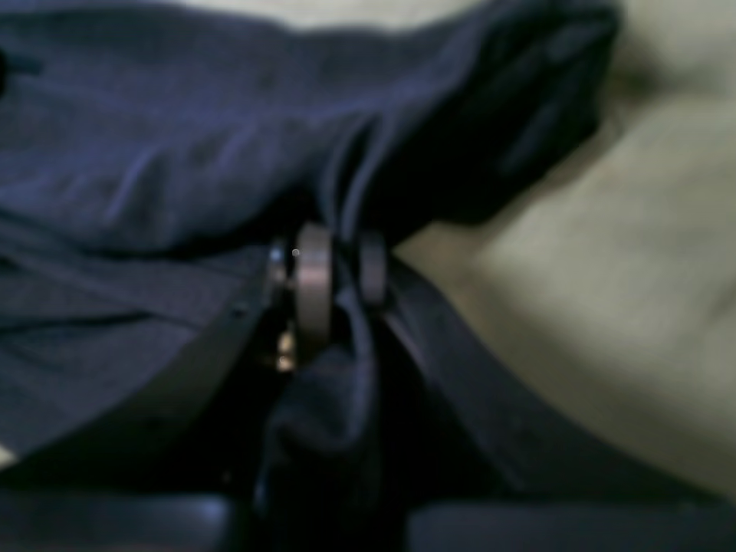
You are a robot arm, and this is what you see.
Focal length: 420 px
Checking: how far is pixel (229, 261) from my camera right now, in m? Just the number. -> 0.123
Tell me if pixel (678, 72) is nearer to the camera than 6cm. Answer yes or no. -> no
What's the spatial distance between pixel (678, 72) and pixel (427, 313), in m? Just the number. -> 0.093
